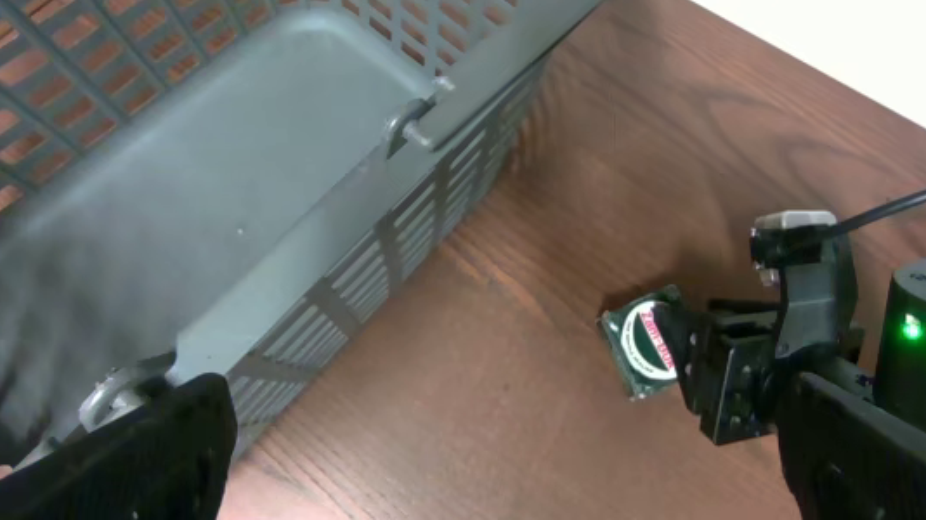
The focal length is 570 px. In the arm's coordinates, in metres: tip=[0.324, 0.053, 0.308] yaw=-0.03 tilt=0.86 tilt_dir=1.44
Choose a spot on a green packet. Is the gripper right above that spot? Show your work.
Green packet: at (642, 356)
Going straight down, the gripper lands at: (447, 437)
Offset right in the image: about 0.133 m
Offset up in the image: about 0.053 m
Image right, in the arm's axes = (cos(yaw), sin(yaw)) = (cos(-0.03), sin(-0.03)) = (1.000, -0.030)
Image up, in the arm's axes = (-sin(yaw), cos(yaw)) = (0.030, 1.000)
Move = offset right * image right + offset up * image up = 0.133 * (1.000, -0.030) + 0.053 * (0.030, 1.000) = (0.135, 0.049) m
Target = tip + move = (0.324, 0.053) + (0.135, 0.049) = (0.459, 0.102) m
Length of the move = sqrt(0.135^2 + 0.049^2) = 0.144 m
Lined up (within 0.02 m)? 0.144 >= 0.02, so no
